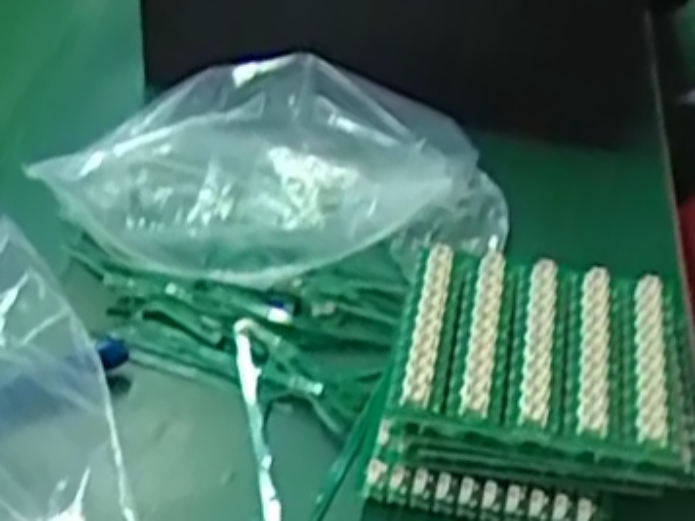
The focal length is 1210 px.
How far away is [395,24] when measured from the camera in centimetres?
74.3

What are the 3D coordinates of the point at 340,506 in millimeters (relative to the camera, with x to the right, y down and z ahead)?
(-2, 80, 390)

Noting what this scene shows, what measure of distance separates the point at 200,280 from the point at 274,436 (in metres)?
0.077

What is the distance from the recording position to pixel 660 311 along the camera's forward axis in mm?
398

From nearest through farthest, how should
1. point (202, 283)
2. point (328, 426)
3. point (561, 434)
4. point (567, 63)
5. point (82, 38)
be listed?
point (561, 434) < point (328, 426) < point (202, 283) < point (567, 63) < point (82, 38)

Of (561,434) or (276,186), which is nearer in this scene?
(561,434)

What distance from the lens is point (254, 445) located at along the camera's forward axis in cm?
40.8

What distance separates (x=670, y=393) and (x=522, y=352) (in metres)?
0.049

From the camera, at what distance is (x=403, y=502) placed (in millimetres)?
385

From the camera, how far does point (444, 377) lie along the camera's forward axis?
0.376 meters

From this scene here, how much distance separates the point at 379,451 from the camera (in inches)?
15.29

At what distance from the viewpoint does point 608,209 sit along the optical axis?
24.53 inches

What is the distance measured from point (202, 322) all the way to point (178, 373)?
0.022 metres

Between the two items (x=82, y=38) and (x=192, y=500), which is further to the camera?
(x=82, y=38)

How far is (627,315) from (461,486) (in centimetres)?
8.3

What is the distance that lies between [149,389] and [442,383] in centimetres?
11.9

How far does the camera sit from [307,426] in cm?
41.8

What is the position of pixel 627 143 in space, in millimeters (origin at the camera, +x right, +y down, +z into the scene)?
(170, -71, 726)

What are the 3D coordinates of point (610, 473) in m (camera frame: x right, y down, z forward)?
(0.080, 0.065, 0.365)

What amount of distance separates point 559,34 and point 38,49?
90.9cm

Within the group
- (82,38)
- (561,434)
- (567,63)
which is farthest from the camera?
(82,38)

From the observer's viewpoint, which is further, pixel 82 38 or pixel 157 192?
pixel 82 38

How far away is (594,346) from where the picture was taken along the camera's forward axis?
0.386m
